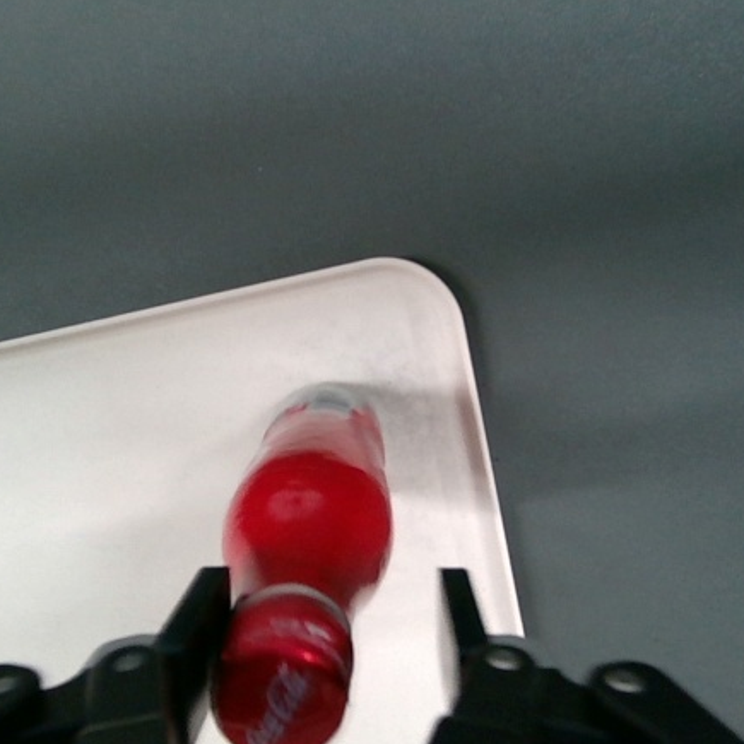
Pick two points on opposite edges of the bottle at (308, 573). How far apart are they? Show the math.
Actual size ≈ 3.9 cm
Endpoints: (225, 553), (369, 589)
Apparent size = √((369 - 225)² + (589 - 553)²) = 148 px
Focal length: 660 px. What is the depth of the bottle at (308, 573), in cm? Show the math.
Distance = focal length · actual size / apparent size = 660 · 3.9 / 148 = 17.4 cm
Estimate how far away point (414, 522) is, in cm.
30.5
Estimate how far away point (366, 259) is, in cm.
28.9
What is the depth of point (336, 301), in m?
0.293
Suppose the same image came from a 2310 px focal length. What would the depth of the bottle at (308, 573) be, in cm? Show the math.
Distance = focal length · actual size / apparent size = 2310 · 3.9 / 148 = 60.9 cm
